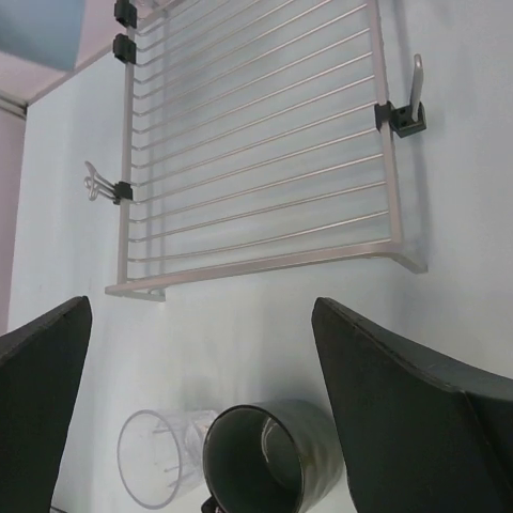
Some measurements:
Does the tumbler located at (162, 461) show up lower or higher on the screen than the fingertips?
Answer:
lower
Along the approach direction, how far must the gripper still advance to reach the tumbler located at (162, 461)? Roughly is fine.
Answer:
roughly 3 centimetres
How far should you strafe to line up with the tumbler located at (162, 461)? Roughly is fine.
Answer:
left: 4 centimetres
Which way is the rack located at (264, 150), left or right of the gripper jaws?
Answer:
right
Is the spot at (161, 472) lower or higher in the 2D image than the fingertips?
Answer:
lower
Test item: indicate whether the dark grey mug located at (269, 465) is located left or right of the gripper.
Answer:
right
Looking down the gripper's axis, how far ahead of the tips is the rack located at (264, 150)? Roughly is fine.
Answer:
roughly 30 centimetres
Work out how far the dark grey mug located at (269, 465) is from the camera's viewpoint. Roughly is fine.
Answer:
roughly 39 centimetres
